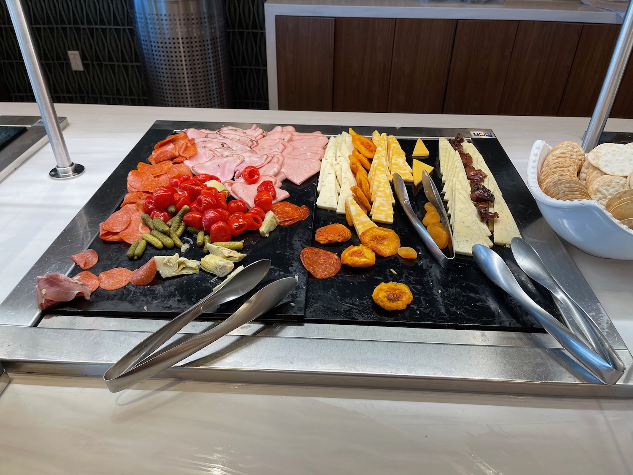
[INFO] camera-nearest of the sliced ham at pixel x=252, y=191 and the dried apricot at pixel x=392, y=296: The dried apricot
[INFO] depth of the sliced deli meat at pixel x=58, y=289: 64.0 centimetres
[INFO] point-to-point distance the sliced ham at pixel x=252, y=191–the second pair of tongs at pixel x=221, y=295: 25.8 centimetres
